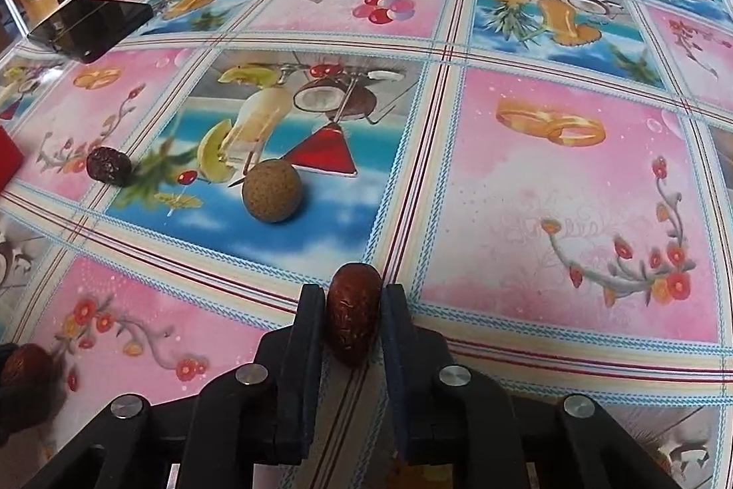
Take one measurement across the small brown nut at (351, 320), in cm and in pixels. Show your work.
Actual span ≈ 3.1 cm
Edge pixels: (346, 364), (358, 262)
Apparent span = √((358 − 346)² + (364 − 262)²) = 103 px
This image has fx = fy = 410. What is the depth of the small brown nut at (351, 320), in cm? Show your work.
Depth = focal length × actual span / apparent span = 410 × 3.1 / 103 = 12.3 cm
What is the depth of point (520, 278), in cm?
12.8
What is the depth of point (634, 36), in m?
0.21
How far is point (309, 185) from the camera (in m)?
0.16
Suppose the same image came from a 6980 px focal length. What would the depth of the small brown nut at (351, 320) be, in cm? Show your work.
Depth = focal length × actual span / apparent span = 6980 × 3.1 / 103 = 210.1 cm
